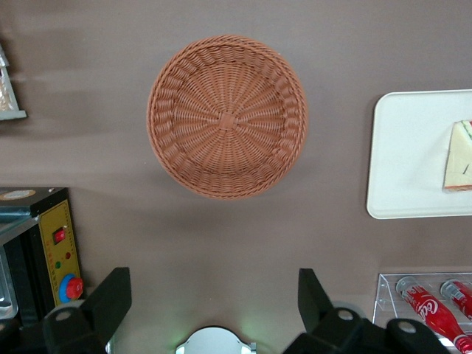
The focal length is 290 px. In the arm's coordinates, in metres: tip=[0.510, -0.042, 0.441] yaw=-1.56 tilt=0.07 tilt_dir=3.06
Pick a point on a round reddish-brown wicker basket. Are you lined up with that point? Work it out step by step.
Round reddish-brown wicker basket: pixel (228, 112)
Spot straight below the gripper: (232, 156)
Offset right in the image ≈ -0.004 m
Offset up in the image ≈ 0.087 m
Image right, in the arm's axes = (cos(yaw), sin(yaw)) = (cos(-1.56), sin(-1.56)) = (0.011, -1.000)
Image up, in the arm's axes = (-sin(yaw), cos(yaw)) = (1.000, 0.011)
Move = offset right * image right + offset up * image up = -0.004 * (0.011, -1.000) + 0.087 * (1.000, 0.011) = (0.087, 0.005) m
New position = tip + move = (0.510, -0.042) + (0.087, 0.005) = (0.597, -0.037) m
Distance to move = sqrt(0.087^2 + 0.005^2) = 0.087 m
Lined up (within 0.02 m)? 0.087 >= 0.02, so no
